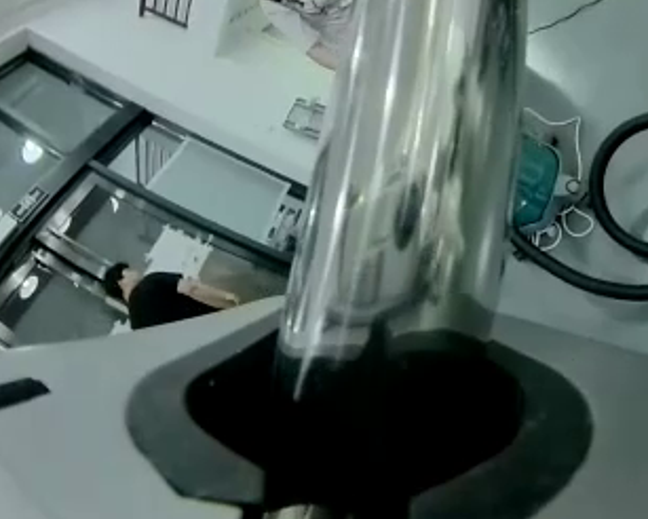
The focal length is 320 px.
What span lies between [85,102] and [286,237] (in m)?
2.839

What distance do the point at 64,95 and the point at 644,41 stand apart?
4.901 metres

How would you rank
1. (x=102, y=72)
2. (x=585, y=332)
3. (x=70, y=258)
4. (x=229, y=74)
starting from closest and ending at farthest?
(x=585, y=332) → (x=70, y=258) → (x=102, y=72) → (x=229, y=74)

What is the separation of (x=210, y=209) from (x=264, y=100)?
1.551 m

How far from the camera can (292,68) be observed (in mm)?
4022

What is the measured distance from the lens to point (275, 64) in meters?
3.923

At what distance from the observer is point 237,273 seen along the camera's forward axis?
2.908 meters

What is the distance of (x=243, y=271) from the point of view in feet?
9.636

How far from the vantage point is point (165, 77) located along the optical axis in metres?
3.047

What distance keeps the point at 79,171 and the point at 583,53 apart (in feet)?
12.178

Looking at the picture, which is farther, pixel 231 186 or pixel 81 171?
pixel 231 186

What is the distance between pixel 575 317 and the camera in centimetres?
76.7

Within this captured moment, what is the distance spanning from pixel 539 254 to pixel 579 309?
24.1 cm

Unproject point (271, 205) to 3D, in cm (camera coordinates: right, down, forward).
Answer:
(-57.1, -55.7, 341.7)

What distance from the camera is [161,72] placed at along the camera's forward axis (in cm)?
304.0

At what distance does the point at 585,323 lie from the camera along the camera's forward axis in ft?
2.391

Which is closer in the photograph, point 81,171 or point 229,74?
point 81,171

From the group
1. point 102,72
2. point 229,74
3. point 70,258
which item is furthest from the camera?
point 229,74

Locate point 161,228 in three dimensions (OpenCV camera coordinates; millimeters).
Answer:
(-1444, -207, 2767)

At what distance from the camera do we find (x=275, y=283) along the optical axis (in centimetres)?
301.5

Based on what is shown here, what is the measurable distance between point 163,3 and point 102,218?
2.974 meters

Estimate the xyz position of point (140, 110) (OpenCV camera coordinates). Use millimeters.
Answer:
(-2082, -1487, 3045)

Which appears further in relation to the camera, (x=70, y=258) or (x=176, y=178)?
(x=176, y=178)
